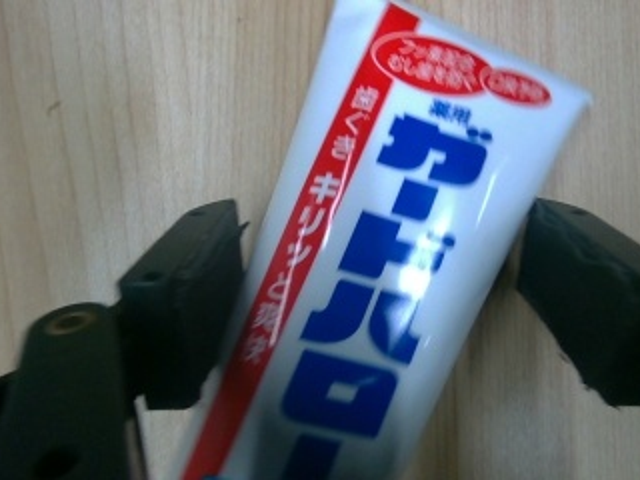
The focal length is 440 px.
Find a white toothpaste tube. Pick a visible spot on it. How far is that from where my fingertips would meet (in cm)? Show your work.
Where the fingertips would meet: pixel (373, 221), depth ~ 10.8 cm
White toothpaste tube: pixel (401, 261), depth ~ 8.9 cm
Ahead = object depth - fingertip depth = 8.9 - 10.8 = -1.9 cm
Right of the fingertips ~ 0.5 cm
Down from the fingertips ~ 0.9 cm
Straight-line distance = sqrt(ahead**2 + right**2 + down**2) = sqrt((-1.9)**2 + 0.5**2 + 0.9**2) = 2.2 cm
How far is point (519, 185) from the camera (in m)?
0.089
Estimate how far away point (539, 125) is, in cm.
9.3
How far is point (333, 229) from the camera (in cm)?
8.9
